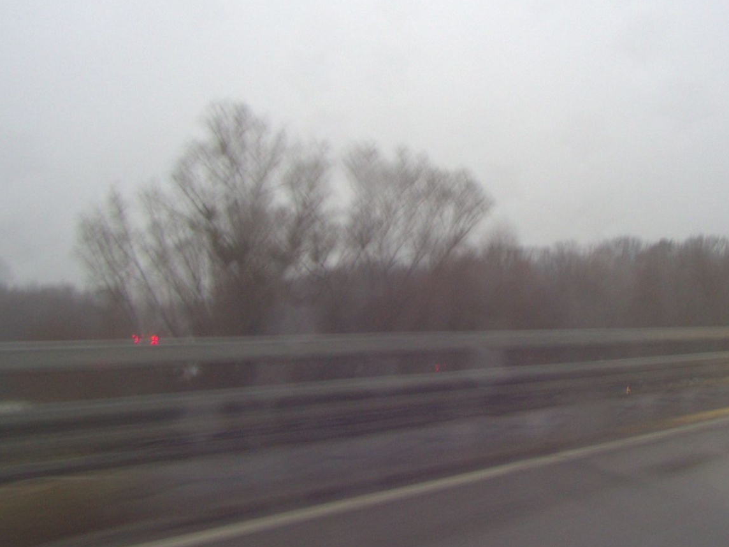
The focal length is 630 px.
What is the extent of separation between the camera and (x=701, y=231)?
1145 inches

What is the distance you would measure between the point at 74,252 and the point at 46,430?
16.7 meters

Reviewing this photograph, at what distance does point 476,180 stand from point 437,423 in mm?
19501

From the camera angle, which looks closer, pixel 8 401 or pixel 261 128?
pixel 261 128

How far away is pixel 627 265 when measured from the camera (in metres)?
35.1

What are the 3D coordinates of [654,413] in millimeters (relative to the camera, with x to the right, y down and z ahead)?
(4053, 1876, 8478)

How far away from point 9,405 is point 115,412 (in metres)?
36.7

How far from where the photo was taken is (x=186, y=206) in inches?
1735

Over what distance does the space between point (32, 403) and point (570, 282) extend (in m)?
35.1

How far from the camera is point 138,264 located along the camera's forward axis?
51164 mm

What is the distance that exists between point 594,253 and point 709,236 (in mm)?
7993

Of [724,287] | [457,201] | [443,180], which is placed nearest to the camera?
[724,287]

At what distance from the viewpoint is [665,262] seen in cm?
3104

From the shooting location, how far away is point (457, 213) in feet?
131

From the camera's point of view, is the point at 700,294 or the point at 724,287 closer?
the point at 724,287

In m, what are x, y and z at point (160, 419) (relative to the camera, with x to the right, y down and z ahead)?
(-12.10, 8.38, 38.44)

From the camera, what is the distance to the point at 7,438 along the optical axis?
4906 centimetres

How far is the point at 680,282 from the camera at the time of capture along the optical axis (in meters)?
31.8

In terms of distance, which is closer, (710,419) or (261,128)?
(261,128)

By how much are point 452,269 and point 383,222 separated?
11107mm

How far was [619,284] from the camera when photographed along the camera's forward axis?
34.7m

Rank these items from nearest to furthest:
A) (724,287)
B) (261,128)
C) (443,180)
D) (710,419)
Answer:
1. (261,128)
2. (710,419)
3. (724,287)
4. (443,180)

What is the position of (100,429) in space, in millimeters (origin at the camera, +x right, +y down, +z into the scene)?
(-15913, 9125, 39208)
